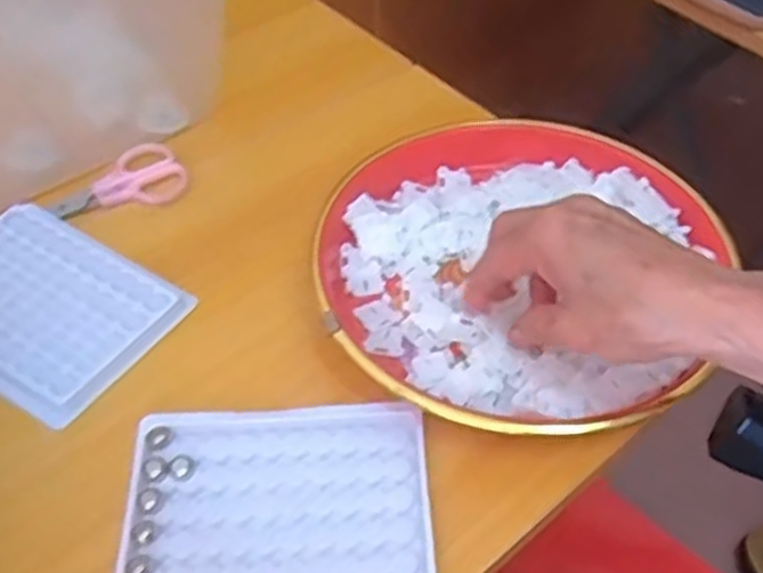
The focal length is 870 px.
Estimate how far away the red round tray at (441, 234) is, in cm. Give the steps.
Edges: (313, 265), (738, 265)
Physical size ≈ 22.6 cm
Size in pixels = 738 - 313 = 425 px
Depth = focal length * physical size / size in pixels = 870 * 22.6 / 425 = 46.3 cm
